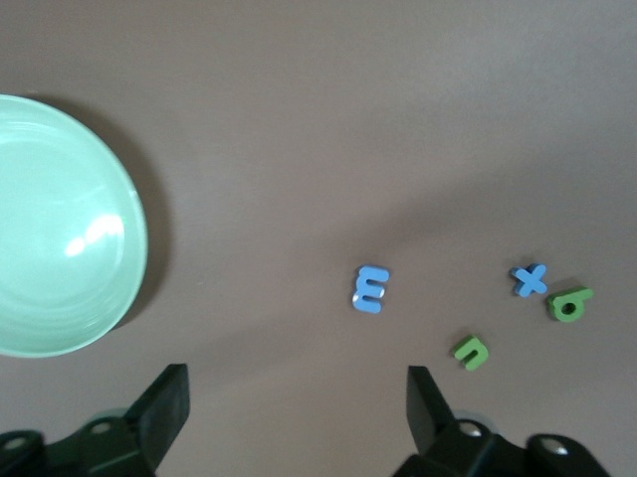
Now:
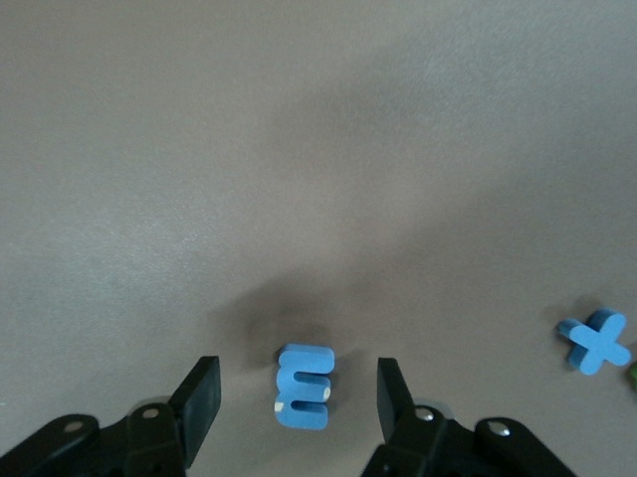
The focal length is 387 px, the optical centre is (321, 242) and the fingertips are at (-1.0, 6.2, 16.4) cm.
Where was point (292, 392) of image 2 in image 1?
[364, 290]
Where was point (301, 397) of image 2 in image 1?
[368, 294]
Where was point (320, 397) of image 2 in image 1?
[378, 295]
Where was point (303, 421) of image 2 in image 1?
[367, 307]
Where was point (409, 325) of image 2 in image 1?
[429, 260]
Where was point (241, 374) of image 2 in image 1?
[333, 279]
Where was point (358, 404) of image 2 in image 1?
[398, 302]
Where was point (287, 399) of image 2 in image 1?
[360, 294]
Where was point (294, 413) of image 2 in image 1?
[363, 302]
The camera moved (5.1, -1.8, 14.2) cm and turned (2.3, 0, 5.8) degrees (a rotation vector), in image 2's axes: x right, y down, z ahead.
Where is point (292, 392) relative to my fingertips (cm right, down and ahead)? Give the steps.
In image 1: (364, 290)
Lens distortion: small
Without the rotation = (364, 290) rotated by (-2.3, 0, -5.8) degrees = (370, 301)
Parallax in y = 301 - 392 = -91 px
Pixels from centre = 301 - 242 = 59 px
Depth = (focal length * move down - pixels from centre * move ahead) / parallax = (387 * (-1.8) - 59 * 14.2) / (-91) = (-696.6 - 837.8) / (-91) = -1534.4 / (-91) = 16.9 cm
Right of the camera = (x - centre x) * depth / focal length = (292 - 321) * 16.9 / 387 = -1.3 cm
Down from the camera = (y - centre y) * depth / focal length = (392 - 242) * 16.9 / 387 = 6.6 cm
Offset = (right, down, depth) - fingertips = (-1.3, 6.6, 16.9) - (-1.0, 6.2, 16.4) = (-0.3, 0.4, 0.5) cm
Between the fingers? yes
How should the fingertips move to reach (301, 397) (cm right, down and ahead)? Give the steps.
In image 1: (368, 294)
Lens distortion: small
Without the rotation = (368, 294) rotated by (-2.3, 0, -5.8) degrees = (374, 305)
Parallax in y = 305 - 397 = -92 px
Pixels from centre = 305 - 242 = 63 px
Depth = (focal length * move down - pixels from centre * move ahead) / parallax = (387 * (-1.8) - 63 * 14.2) / (-92) = (-696.6 - 894.6) / (-92) = -1591.2 / (-92) = 17.3 cm
Right of the camera = (x - centre x) * depth / focal length = (301 - 321) * 17.3 / 387 = -0.9 cm
Down from the camera = (y - centre y) * depth / focal length = (397 - 242) * 17.3 / 387 = 6.9 cm
Offset = (right, down, depth) - fingertips = (-0.9, 6.9, 17.3) - (-1.0, 6.2, 16.4) = (0.1, 0.7, 0.9) cm
Between the fingers? maybe
